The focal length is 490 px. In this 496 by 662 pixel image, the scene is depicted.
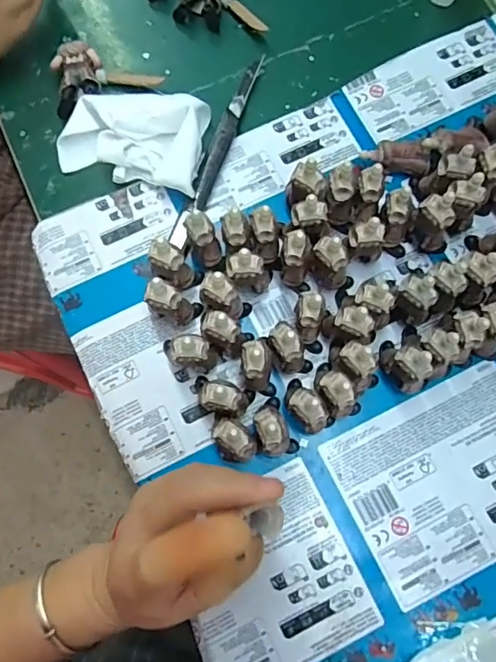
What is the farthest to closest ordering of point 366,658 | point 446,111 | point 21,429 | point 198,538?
point 21,429
point 446,111
point 366,658
point 198,538

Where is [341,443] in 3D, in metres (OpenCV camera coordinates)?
(0.061, 0.074, 0.324)

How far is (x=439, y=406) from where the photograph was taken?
32.8 cm

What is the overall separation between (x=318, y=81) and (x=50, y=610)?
412 millimetres

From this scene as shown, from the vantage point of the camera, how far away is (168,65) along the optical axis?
398 millimetres

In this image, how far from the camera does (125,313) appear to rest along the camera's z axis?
0.345 m

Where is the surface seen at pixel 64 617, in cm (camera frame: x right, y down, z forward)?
(-10.7, 16.6, 28.6)

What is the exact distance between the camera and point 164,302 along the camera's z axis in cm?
30.0

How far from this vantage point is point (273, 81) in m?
0.389

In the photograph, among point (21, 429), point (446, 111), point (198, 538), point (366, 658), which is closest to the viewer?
point (198, 538)

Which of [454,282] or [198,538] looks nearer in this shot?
[198,538]

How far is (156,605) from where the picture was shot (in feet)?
0.847

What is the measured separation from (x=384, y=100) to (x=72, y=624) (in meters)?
0.419

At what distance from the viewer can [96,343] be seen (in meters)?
0.340

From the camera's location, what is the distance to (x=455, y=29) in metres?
0.396

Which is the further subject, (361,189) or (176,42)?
(176,42)

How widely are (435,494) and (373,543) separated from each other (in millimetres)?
51

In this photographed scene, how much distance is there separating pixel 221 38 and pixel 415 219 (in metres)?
0.223

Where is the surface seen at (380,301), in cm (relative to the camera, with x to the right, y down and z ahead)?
(8.1, -1.8, 29.9)

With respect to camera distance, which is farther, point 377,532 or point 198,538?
point 377,532

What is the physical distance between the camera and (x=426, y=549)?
0.305 m

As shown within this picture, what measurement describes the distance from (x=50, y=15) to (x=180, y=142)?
18.0 centimetres

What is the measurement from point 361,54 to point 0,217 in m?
0.375
